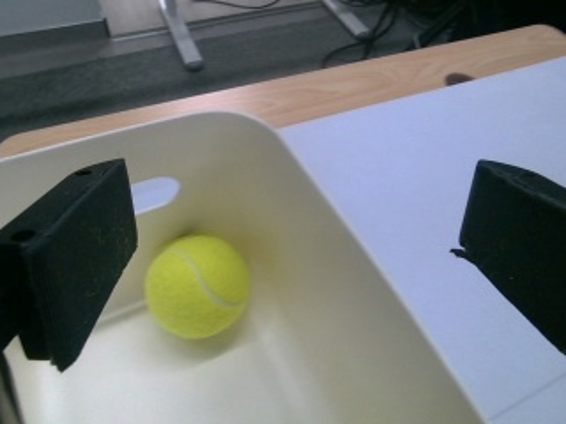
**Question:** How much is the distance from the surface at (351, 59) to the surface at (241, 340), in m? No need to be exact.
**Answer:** 1.63 m

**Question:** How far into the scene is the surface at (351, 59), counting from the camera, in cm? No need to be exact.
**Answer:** 168 cm

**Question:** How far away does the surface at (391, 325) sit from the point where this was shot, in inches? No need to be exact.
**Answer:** 6 in

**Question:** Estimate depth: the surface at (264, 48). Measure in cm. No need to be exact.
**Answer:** 166 cm

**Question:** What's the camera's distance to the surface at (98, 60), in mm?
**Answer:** 1488 mm

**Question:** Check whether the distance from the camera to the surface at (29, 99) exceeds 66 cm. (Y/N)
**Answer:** Y

